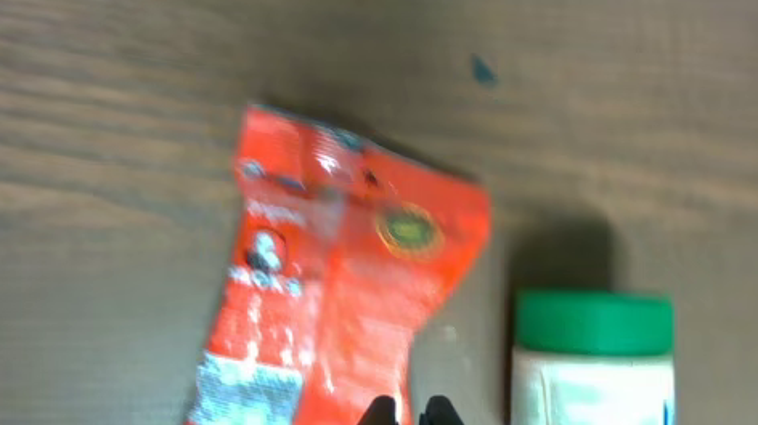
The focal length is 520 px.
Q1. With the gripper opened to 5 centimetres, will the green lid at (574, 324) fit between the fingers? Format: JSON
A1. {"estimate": true}

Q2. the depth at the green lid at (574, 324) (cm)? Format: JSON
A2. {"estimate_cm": 20.4}

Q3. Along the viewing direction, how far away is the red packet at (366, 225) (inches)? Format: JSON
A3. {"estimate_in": 9.2}

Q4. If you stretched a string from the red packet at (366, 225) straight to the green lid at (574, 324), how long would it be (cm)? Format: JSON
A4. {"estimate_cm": 9.6}

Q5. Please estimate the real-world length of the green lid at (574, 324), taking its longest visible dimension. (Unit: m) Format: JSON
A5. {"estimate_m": 0.063}

